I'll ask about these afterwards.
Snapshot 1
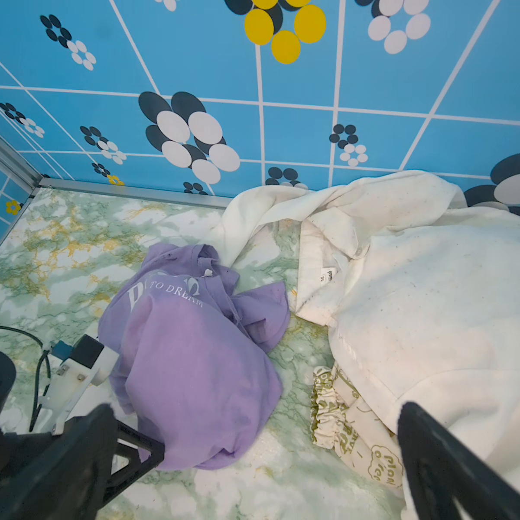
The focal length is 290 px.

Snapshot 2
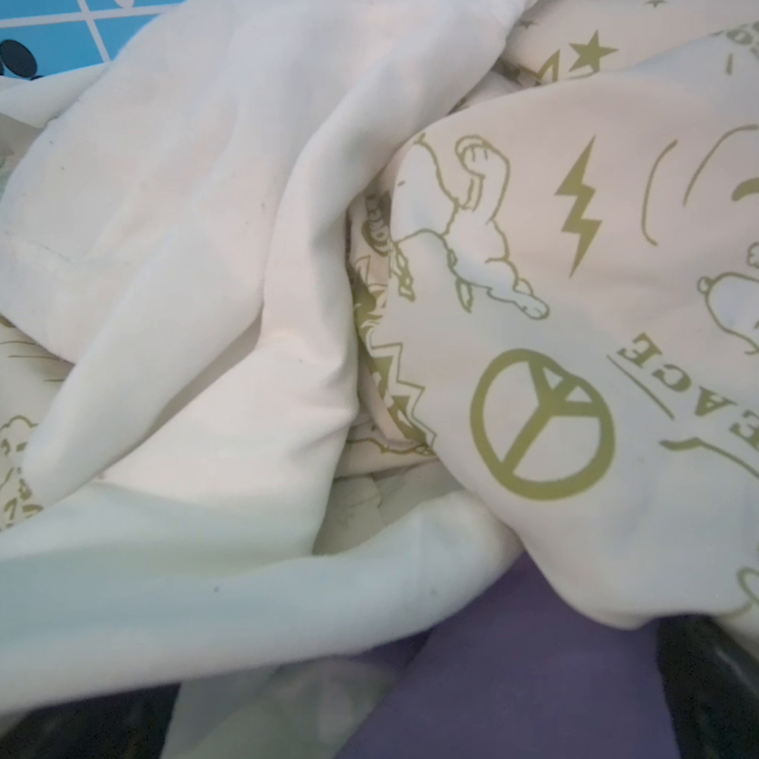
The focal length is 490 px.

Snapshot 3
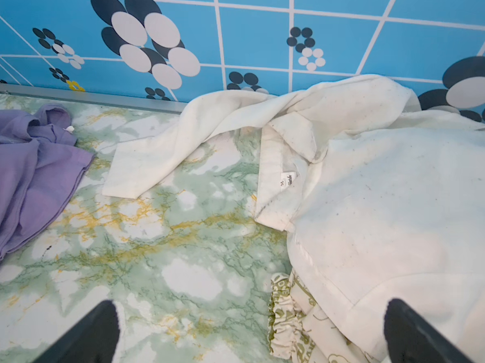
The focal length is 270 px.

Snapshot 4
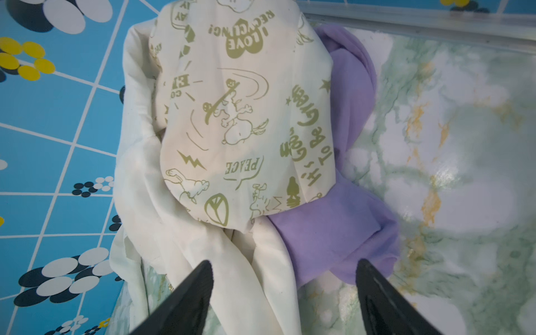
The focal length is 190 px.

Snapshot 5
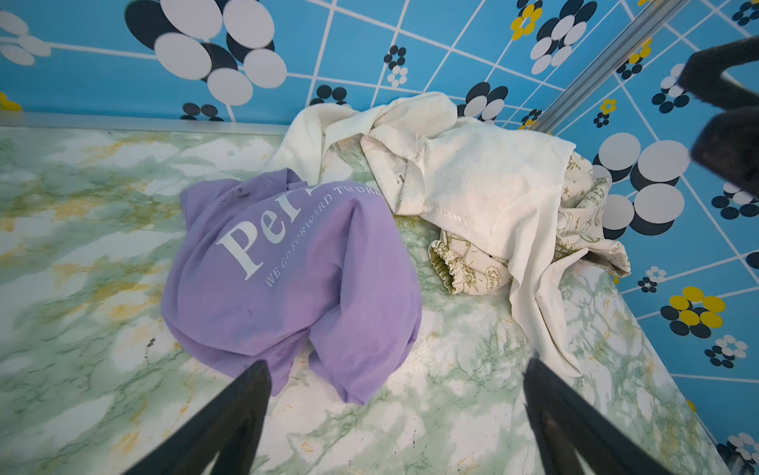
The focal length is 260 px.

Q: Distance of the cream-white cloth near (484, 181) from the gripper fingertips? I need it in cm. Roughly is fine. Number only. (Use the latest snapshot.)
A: 37
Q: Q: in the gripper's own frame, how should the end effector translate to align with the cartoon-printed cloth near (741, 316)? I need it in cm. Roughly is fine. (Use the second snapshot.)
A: 9 to the right and 4 up
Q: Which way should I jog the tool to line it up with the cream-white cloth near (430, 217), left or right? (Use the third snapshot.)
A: right
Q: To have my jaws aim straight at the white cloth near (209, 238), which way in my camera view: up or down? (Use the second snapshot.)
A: up
